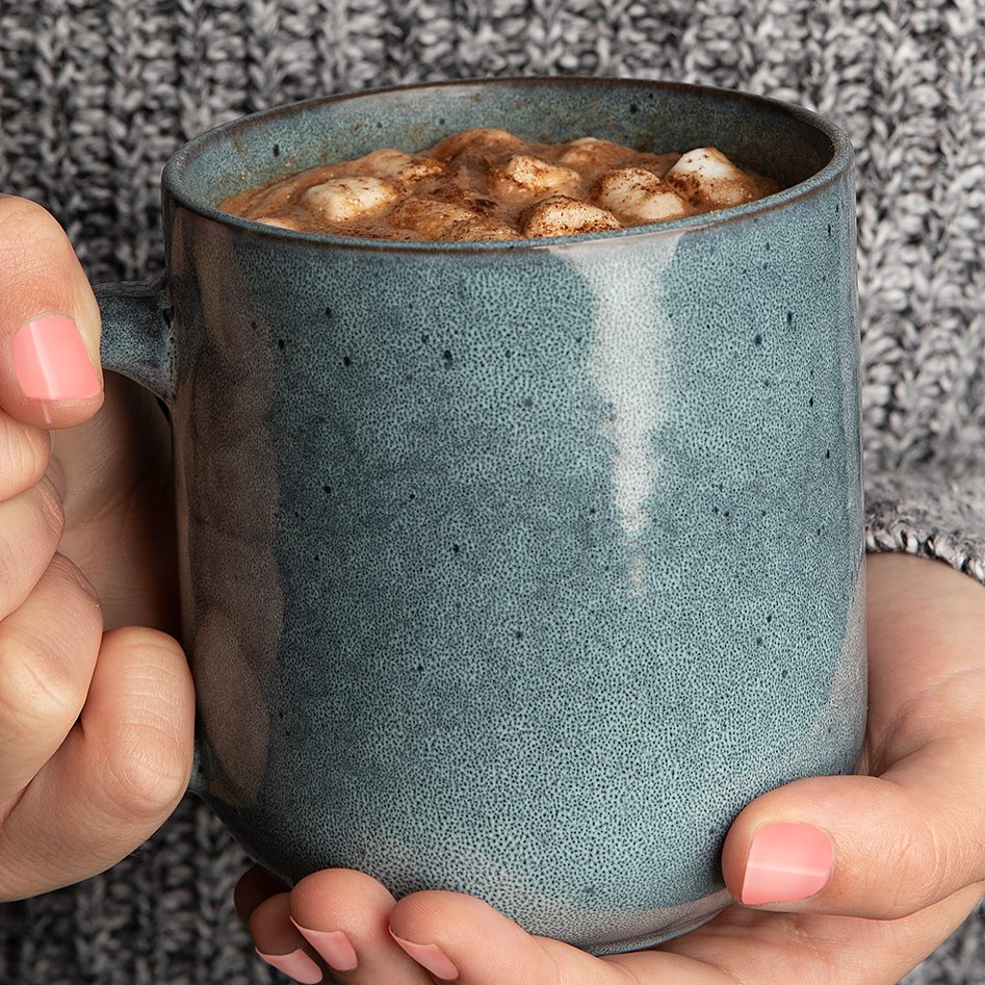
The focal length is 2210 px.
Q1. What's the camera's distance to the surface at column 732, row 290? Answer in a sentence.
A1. The surface at column 732, row 290 sits 26.3 cm from the camera.

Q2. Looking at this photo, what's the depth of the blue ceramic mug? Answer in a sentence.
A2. As far as I can tell, the blue ceramic mug is 26.3 cm from the camera.

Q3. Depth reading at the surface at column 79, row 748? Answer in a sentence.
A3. The range from the camera to the surface at column 79, row 748 is 30.1 cm.

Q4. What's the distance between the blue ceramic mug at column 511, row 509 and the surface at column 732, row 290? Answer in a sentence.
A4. The direct distance between the blue ceramic mug at column 511, row 509 and the surface at column 732, row 290 works out to 3.7 cm.

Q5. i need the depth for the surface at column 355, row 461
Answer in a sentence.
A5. The camera is separated from the surface at column 355, row 461 by 26.5 cm.

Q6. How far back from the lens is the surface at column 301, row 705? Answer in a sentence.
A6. Measured from the camera, the surface at column 301, row 705 is 28.1 cm away.

